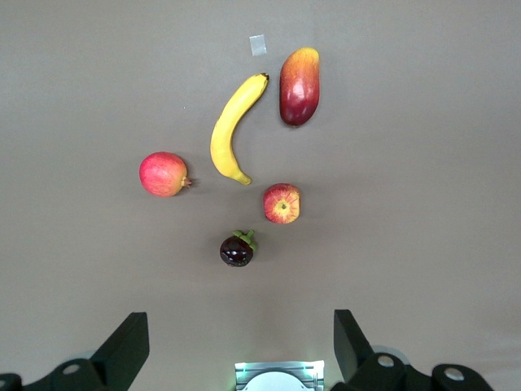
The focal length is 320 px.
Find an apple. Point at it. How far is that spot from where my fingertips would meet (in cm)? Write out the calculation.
Where the fingertips would meet: at (243, 318), depth ~ 16.4 cm
Apple: at (281, 199), depth ~ 52.8 cm
Ahead = object depth - fingertip depth = 52.8 - 16.4 = 36.4 cm
Right of the fingertips ~ 4.1 cm
Down from the fingertips ~ -6.1 cm
Total distance = sqrt(ahead**2 + right**2 + down**2) = sqrt(36.4**2 + 4.1**2 + (-6.1)**2) = 37.1 cm
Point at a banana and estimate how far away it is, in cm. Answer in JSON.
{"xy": [252, 89], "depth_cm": 50.4}
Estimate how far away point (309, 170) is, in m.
0.58
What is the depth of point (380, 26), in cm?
50.7
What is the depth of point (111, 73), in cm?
53.5
